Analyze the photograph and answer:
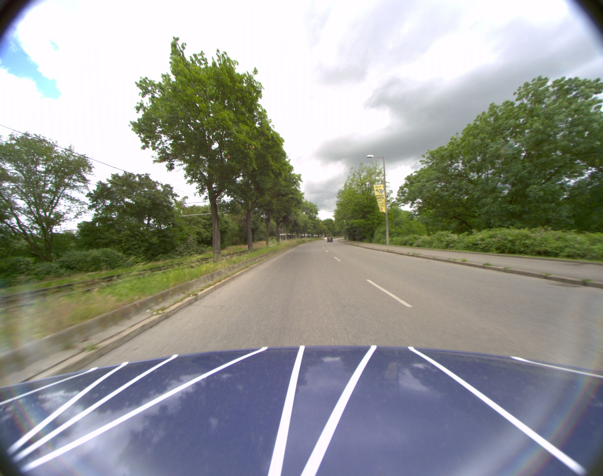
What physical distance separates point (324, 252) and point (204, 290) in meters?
15.6

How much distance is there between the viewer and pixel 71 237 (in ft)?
72.9

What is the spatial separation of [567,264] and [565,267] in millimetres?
495

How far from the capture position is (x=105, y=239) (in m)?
24.4

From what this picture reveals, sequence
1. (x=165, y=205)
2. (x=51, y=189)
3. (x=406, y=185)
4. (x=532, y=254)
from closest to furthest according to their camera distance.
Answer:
1. (x=532, y=254)
2. (x=51, y=189)
3. (x=165, y=205)
4. (x=406, y=185)

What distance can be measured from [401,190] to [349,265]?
26.8 meters

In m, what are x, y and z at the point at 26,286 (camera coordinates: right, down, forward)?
(-18.07, 3.01, 13.86)

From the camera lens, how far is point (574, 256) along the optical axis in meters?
8.48

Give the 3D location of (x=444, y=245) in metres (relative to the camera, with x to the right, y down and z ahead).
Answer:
(10.98, 0.42, 16.39)

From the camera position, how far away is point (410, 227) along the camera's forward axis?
158ft

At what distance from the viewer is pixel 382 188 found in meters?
26.5

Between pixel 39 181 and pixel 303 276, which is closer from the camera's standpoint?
pixel 303 276

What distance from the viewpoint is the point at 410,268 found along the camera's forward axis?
9.59 meters

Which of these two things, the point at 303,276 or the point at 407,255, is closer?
the point at 303,276

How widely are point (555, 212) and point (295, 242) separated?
1305 inches

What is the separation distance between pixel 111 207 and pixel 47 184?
493cm

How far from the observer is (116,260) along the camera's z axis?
2136 centimetres

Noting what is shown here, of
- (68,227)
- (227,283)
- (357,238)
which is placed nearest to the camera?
(227,283)

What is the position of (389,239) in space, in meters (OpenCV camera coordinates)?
(10.80, -0.06, 26.35)

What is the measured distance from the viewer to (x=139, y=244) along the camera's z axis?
79.9 feet

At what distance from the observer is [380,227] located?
114 ft

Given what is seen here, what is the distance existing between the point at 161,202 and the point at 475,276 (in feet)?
99.0
